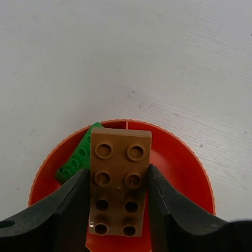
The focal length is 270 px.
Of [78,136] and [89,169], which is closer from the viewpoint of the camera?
[89,169]

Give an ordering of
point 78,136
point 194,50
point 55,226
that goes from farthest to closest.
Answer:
1. point 194,50
2. point 78,136
3. point 55,226

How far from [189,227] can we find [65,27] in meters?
0.32

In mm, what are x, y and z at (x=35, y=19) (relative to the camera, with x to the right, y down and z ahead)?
(-112, -132, 333)

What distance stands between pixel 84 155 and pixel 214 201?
0.11 meters

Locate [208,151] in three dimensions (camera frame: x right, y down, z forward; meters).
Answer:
(0.096, 0.030, 0.306)

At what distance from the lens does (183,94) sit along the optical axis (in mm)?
317

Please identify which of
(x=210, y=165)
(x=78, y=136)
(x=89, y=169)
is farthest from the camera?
(x=210, y=165)

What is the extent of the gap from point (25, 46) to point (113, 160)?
0.25 meters

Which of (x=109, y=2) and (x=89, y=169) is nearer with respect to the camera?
(x=89, y=169)

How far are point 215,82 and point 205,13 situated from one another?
0.293 feet

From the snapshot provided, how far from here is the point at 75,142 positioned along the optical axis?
0.22m

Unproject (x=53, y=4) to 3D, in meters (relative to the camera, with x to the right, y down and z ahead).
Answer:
(-0.091, -0.151, 0.336)

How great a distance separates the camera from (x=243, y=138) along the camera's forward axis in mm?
308

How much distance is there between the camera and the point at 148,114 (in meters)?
0.31

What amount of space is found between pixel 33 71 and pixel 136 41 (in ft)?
0.43

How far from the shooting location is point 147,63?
0.32 metres

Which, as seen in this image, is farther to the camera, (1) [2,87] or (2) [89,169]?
(1) [2,87]

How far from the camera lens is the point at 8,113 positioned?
12.40 inches

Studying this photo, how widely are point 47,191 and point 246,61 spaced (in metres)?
0.27

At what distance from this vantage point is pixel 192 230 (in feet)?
0.20

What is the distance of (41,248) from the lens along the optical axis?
6.3 centimetres

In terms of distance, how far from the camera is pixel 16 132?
0.31 m
